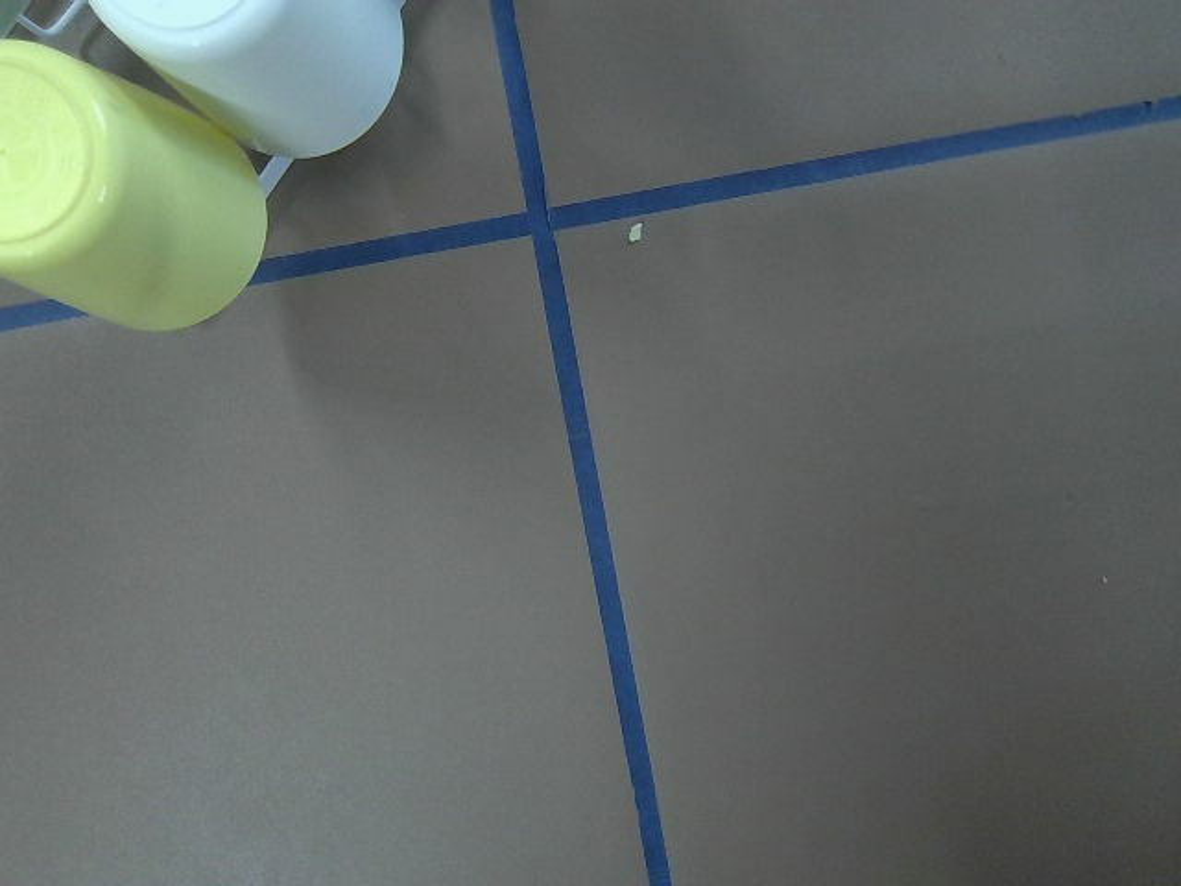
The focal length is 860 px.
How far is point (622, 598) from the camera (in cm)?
38.1
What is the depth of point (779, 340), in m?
0.37
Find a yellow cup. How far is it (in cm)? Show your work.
Pixel: (133, 207)
Edge pixels: (66, 302), (153, 94)
Apparent size = sqrt((153 - 66)^2 + (302 - 94)^2) = 225 px
Actual size: about 6.3 cm
Depth = focal length * actual size / apparent size = 860 * 6.3 / 225 = 24.1 cm
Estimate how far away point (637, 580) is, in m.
0.38
